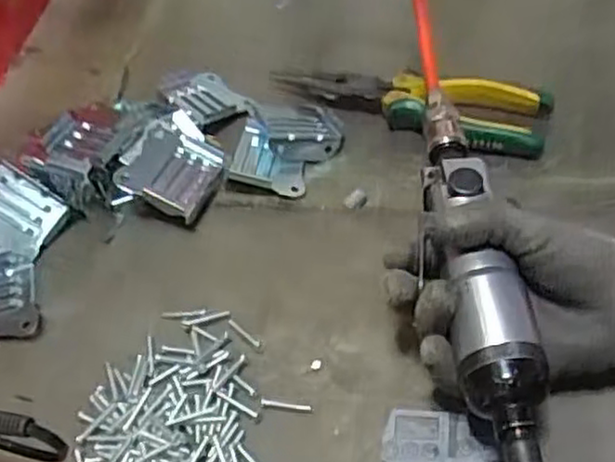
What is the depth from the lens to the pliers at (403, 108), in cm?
49.2
